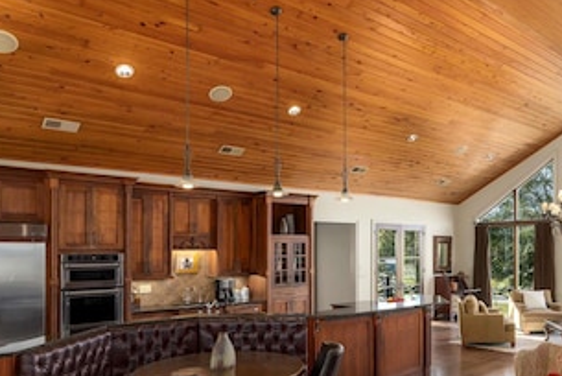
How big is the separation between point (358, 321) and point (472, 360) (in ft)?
9.14

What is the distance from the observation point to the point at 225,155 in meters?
7.80

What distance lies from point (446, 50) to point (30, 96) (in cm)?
457

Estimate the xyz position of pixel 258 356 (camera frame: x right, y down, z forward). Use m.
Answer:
(-0.18, 1.42, 4.36)

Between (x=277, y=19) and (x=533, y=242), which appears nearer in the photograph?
(x=277, y=19)

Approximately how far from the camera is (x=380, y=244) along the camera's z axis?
1032cm

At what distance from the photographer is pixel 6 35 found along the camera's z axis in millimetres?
5012

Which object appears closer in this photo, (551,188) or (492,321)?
(492,321)

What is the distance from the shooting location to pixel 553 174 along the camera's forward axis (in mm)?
10490

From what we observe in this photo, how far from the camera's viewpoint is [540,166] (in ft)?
35.2

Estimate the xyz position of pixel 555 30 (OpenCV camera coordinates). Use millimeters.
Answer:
(3157, -1795, 5940)

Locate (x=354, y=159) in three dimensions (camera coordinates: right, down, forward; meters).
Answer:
(1.24, -0.43, 8.70)

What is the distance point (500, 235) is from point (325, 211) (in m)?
4.54

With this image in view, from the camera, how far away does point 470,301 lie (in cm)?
829

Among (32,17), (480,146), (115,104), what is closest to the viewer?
(32,17)

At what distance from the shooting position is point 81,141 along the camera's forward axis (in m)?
6.79

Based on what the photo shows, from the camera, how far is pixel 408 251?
10966 millimetres

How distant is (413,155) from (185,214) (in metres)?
3.94

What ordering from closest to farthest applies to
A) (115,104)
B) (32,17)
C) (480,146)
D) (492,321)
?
(32,17), (115,104), (492,321), (480,146)

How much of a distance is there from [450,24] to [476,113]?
266cm

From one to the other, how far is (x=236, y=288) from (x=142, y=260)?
1533 mm

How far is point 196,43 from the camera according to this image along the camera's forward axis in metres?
5.59

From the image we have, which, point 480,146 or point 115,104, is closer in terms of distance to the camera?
point 115,104
